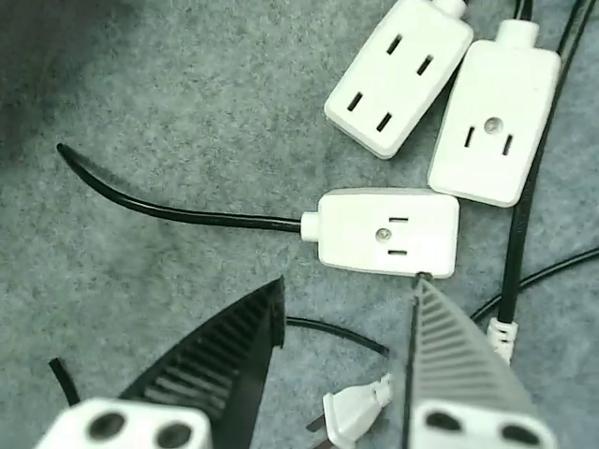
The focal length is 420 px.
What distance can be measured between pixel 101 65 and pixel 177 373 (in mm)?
152

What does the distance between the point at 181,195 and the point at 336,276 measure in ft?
0.25

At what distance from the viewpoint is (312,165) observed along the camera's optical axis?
0.17 meters

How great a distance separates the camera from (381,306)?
0.18 m

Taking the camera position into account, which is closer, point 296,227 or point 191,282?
point 296,227

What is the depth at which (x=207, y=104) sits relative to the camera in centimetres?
17.6

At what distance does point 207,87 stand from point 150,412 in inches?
5.29

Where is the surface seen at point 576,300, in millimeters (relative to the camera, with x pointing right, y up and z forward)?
(102, -28, 156)

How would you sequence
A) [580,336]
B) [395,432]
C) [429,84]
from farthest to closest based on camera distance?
[395,432]
[580,336]
[429,84]

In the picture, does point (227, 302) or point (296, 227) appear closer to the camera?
point (296, 227)

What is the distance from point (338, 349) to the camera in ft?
0.60

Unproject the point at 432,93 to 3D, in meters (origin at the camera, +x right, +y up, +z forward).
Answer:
(0.043, 0.042, 0.136)

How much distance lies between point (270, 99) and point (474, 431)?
136 millimetres

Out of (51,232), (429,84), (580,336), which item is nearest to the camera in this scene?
(429,84)

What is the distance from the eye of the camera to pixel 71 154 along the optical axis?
0.20m

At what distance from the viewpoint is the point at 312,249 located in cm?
17.8

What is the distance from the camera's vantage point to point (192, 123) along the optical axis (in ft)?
0.59

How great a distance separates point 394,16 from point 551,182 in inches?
3.15

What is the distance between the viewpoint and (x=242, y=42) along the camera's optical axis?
0.17 m

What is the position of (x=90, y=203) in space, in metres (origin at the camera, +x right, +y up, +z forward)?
(-0.099, 0.010, 0.201)

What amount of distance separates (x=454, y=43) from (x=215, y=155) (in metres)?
0.10

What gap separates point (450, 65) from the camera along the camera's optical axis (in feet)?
0.44

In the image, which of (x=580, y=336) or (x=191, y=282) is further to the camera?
(x=191, y=282)
